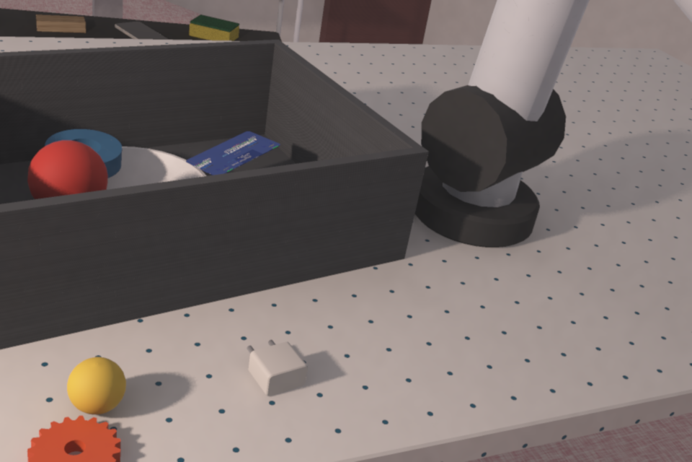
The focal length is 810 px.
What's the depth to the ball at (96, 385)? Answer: Maybe 0.552 meters.
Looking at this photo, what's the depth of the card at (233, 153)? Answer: Estimated at 0.843 meters.
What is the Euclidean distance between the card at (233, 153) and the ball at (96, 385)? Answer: About 0.349 meters apart.
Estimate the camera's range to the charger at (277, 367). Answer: Approximately 0.614 meters.
